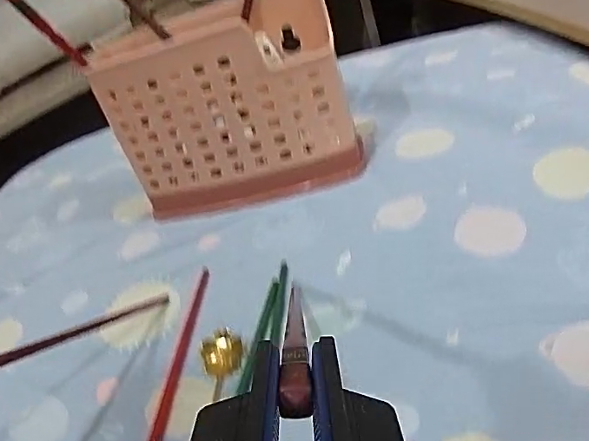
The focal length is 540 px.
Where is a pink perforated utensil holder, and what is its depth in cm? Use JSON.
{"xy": [217, 121], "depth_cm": 40.0}
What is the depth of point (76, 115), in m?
0.766
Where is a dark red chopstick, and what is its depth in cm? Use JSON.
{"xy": [20, 4], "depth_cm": 32.6}
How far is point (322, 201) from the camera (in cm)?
40.8
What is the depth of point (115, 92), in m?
0.386
